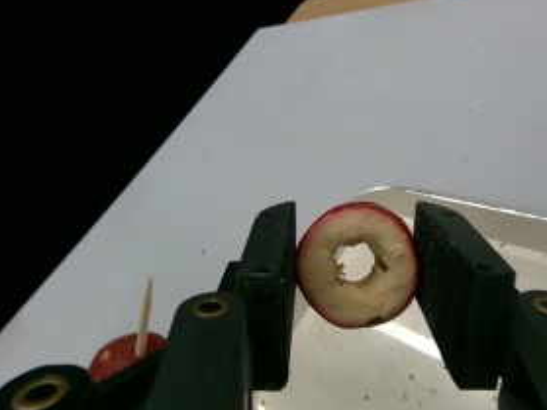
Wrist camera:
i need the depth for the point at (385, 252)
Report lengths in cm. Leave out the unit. 7.9
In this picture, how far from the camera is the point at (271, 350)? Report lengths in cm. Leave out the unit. 7.4
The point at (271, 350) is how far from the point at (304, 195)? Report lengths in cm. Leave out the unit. 23.5
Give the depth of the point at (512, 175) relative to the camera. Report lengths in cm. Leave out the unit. 20.8
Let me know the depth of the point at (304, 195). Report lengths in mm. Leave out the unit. 305
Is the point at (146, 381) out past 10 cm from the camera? No
